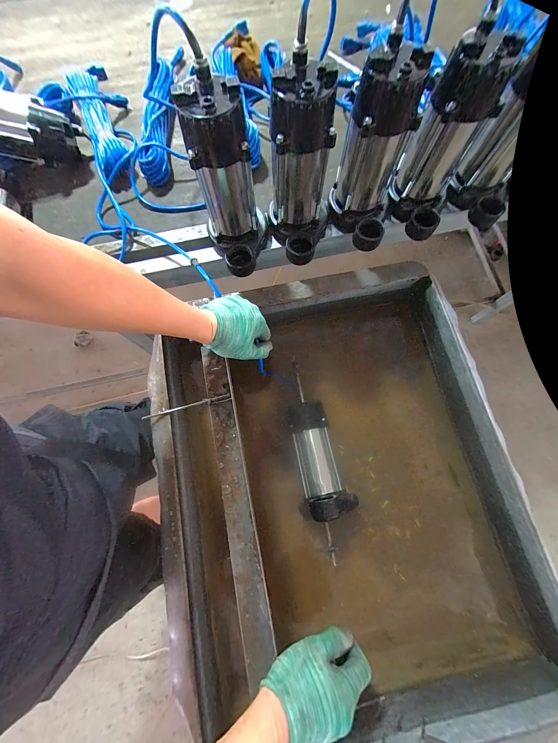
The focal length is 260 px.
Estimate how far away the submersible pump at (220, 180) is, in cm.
43.4
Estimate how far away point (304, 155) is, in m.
0.38
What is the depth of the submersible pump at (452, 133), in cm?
44.9
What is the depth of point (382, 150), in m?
0.39
